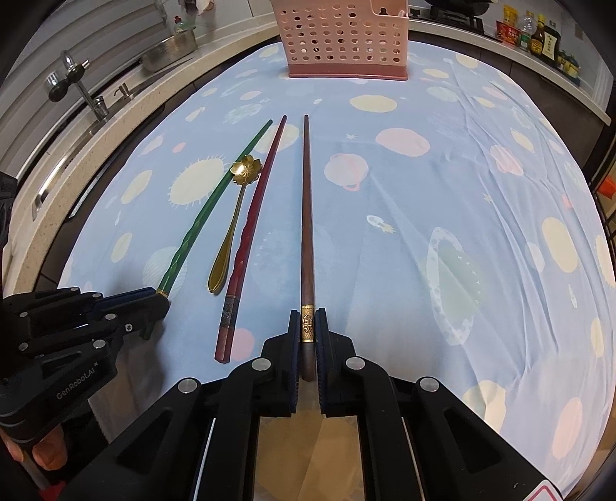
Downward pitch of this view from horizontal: 60°
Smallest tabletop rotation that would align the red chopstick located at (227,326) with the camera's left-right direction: 80°
